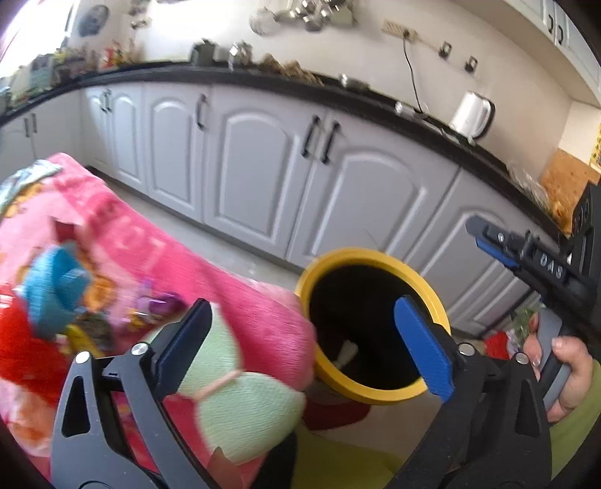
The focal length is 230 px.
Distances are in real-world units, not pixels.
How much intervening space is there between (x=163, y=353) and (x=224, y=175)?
2.619 feet

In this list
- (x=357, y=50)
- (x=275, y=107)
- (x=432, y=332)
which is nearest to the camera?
(x=432, y=332)

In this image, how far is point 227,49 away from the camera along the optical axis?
0.941 metres

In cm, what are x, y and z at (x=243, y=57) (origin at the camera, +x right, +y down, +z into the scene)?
(-25.4, -81.0, 77.2)

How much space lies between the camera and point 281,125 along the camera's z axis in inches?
24.26

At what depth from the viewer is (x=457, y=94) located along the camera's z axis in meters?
0.747

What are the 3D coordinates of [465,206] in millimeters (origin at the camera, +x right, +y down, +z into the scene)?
(490, -98, 554)

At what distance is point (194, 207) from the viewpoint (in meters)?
0.936

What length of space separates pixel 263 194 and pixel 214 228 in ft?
1.125

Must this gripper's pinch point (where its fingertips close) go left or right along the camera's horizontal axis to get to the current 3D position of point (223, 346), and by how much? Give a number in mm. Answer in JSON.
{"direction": "left", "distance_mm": 58}

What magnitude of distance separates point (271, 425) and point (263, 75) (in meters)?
0.716

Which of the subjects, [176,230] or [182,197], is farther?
[176,230]

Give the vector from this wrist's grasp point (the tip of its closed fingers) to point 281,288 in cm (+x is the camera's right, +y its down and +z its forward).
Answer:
(-2.3, 2.4, 14.1)

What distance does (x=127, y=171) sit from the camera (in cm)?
96.8

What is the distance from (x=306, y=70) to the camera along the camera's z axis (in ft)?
3.048

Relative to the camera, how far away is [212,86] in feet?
1.944

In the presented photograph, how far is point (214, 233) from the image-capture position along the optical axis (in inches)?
40.25

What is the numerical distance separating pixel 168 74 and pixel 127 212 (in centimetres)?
68.0

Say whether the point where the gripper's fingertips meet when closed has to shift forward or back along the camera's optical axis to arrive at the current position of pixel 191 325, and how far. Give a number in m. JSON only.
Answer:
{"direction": "back", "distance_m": 0.042}

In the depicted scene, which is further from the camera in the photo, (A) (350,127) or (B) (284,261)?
(B) (284,261)

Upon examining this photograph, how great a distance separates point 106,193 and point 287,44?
112.0 cm

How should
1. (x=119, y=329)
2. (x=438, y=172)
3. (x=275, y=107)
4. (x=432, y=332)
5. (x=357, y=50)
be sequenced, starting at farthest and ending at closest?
(x=357, y=50), (x=275, y=107), (x=438, y=172), (x=119, y=329), (x=432, y=332)

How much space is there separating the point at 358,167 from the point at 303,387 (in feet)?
1.861

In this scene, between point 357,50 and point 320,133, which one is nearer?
point 320,133

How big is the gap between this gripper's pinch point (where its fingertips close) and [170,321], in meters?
0.121

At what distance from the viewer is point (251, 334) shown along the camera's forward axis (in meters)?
0.203

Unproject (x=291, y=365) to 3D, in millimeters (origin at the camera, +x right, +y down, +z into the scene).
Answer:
(-8, 116, 191)
